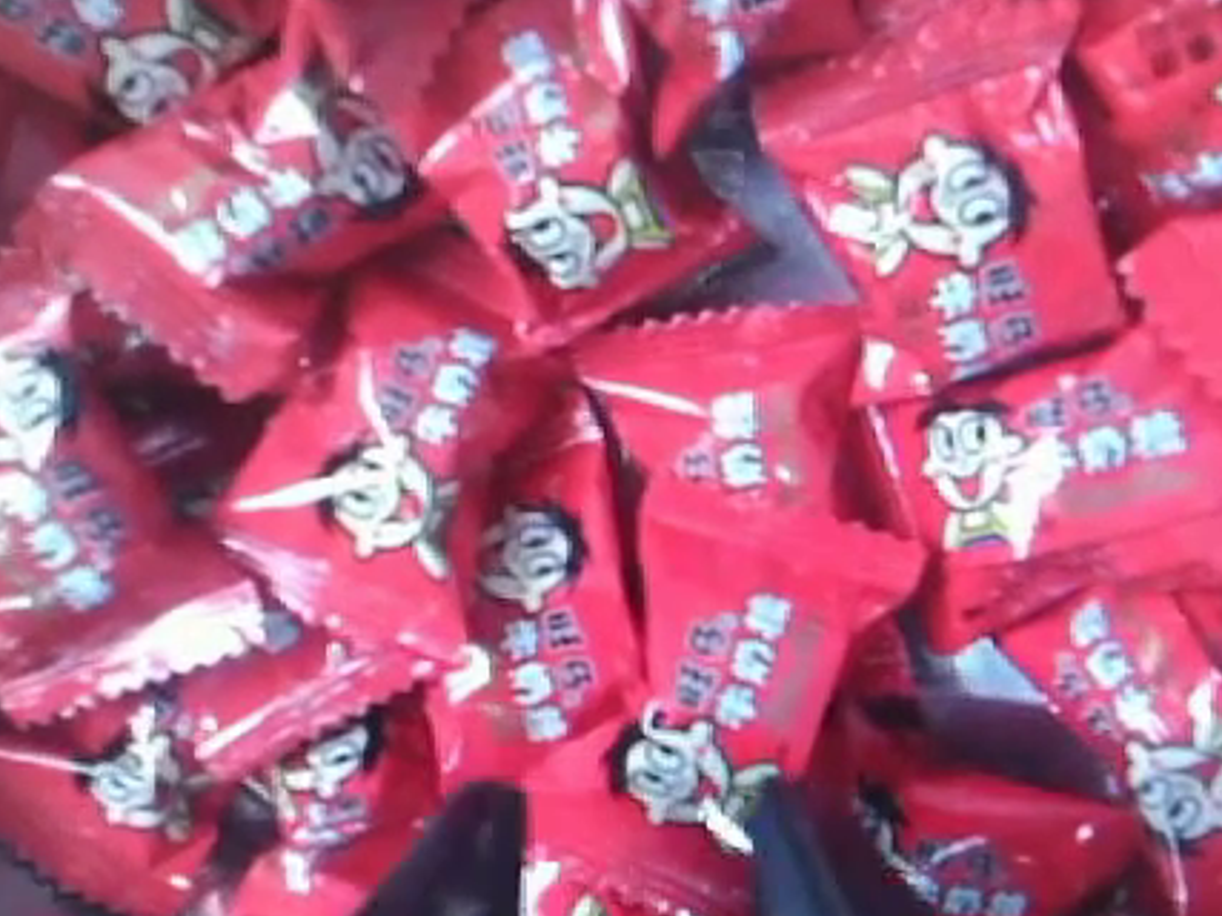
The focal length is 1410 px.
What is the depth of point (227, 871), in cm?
16.3
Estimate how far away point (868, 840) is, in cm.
10.4
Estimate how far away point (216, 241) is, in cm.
13.7
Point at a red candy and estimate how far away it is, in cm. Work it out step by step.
Position in the image: (928, 150)
Endpoints: (905, 31), (1010, 361)
Apparent size = sqrt((1010 - 905)**2 + (361 - 31)**2) = 346 px
Real size ~ 3.2 cm
Distance = focal length * real size / apparent size = 1410 * 3.2 / 346 = 13.0 cm
